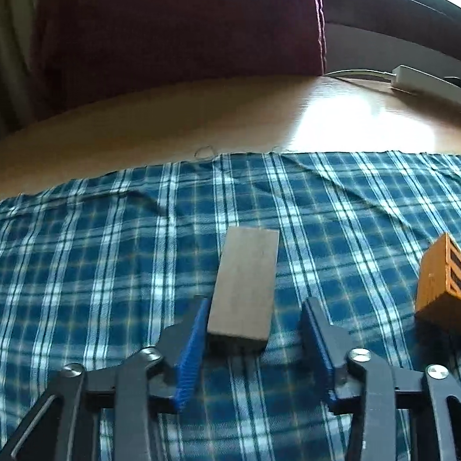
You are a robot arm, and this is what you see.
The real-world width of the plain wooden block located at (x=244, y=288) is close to 24 mm.
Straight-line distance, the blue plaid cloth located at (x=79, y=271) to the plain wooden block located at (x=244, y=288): 93 mm.
